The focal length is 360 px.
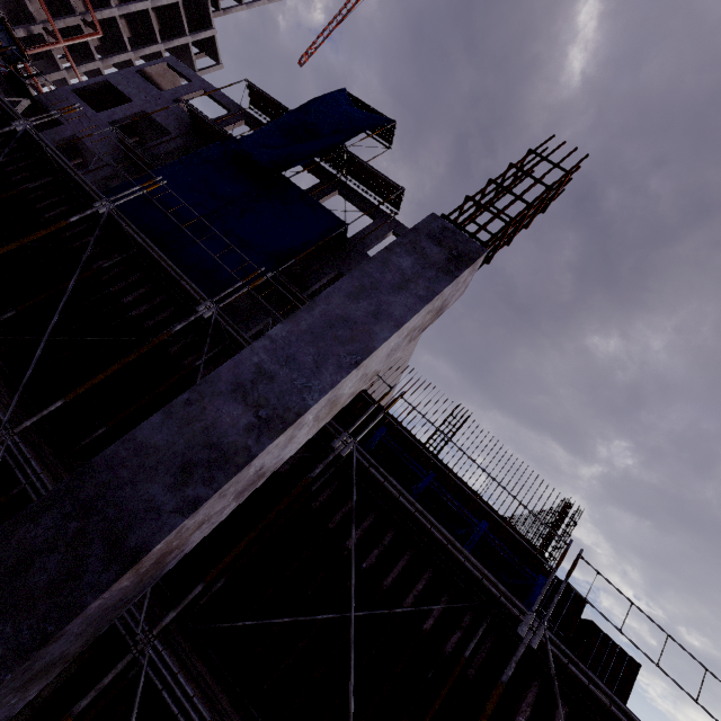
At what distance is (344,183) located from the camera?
19906mm

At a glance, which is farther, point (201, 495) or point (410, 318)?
point (410, 318)

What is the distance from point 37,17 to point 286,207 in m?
49.8

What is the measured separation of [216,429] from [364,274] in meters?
1.53

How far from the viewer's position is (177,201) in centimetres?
1548

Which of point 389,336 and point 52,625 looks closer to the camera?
point 52,625

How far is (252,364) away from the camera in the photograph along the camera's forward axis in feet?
7.61

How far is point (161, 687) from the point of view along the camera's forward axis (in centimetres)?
470

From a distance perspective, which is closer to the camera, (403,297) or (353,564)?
(403,297)

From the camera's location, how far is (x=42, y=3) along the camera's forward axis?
3353 cm

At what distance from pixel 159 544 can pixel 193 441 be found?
53cm

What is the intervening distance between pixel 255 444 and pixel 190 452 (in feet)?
1.15

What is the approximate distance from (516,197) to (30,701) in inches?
389

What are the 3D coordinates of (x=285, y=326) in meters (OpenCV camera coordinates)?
(-0.52, -0.24, 2.48)

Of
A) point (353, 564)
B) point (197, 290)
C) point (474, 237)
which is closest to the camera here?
point (474, 237)

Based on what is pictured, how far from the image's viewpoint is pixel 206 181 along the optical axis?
16.2m

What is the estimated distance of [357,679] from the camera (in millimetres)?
6215

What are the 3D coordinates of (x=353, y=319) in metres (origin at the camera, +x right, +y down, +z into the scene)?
(-0.05, -0.29, 2.57)

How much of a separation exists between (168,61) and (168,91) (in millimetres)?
3645

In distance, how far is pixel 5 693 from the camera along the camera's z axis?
1607 mm

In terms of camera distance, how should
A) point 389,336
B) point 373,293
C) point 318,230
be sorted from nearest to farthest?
point 389,336 → point 373,293 → point 318,230

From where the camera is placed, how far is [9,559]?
1713 millimetres

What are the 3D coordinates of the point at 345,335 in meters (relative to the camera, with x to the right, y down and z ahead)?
(-0.11, -0.18, 2.50)
